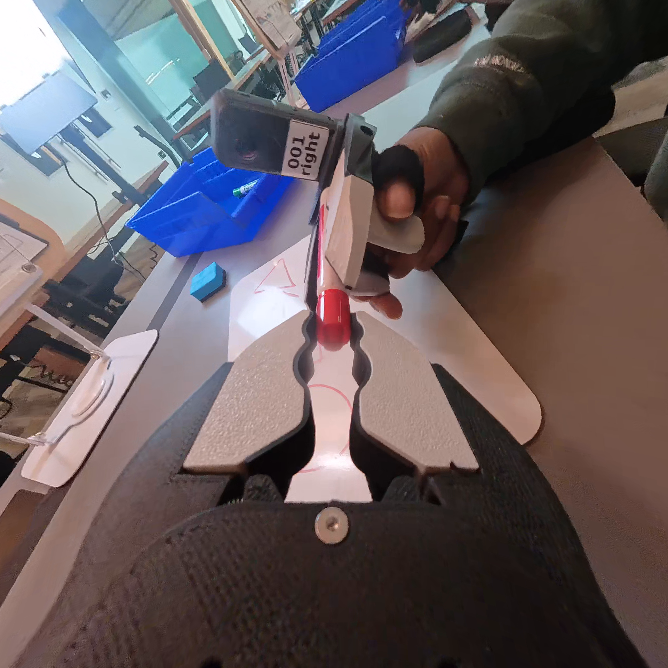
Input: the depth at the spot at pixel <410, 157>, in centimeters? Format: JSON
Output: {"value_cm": 15.1}
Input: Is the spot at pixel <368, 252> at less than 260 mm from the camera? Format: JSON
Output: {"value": true}
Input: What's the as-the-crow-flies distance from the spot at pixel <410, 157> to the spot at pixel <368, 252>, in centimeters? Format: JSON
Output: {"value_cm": 6.3}
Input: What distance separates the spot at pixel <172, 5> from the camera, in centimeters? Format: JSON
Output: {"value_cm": 386.4}
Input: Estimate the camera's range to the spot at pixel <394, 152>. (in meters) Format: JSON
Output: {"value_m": 0.152}
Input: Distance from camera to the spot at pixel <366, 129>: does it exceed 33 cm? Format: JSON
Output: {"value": false}
